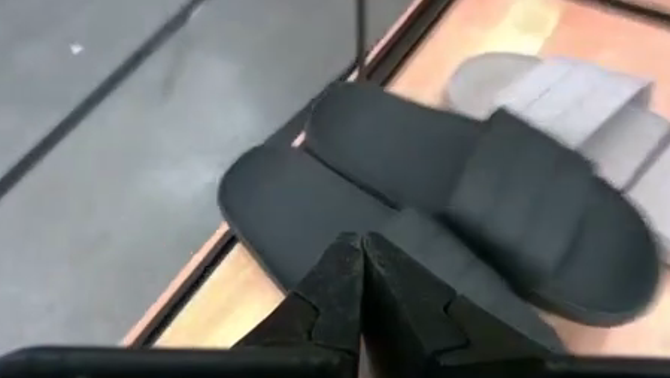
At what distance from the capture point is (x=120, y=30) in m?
1.98

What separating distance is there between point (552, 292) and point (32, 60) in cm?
225.7

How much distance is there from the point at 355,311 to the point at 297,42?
1.86 metres

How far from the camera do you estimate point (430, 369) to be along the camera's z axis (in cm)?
6.2

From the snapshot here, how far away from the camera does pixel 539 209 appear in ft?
0.89

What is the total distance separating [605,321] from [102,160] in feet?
5.46

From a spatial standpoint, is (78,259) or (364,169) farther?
(78,259)

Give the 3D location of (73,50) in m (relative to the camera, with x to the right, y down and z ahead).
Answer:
(-1.097, -0.582, 1.953)

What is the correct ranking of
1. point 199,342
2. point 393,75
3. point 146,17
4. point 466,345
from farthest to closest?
point 146,17, point 393,75, point 199,342, point 466,345

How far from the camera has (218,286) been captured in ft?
1.07

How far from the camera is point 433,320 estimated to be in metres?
0.07

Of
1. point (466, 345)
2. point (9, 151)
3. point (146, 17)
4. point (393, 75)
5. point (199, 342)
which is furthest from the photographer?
point (146, 17)

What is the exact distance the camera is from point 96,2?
6.933ft

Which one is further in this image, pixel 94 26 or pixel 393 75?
pixel 94 26

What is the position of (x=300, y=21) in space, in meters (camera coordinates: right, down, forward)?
(-0.138, -0.663, 1.887)

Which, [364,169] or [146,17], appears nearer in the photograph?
[364,169]

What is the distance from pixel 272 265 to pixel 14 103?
1.99 metres

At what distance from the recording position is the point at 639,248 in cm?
28.2

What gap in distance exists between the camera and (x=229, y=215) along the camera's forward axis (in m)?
0.32

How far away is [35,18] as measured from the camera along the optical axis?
2097mm

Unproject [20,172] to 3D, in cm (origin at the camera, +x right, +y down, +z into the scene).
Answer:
(-110.7, -5.8, 164.2)

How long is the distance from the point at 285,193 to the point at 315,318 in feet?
0.86
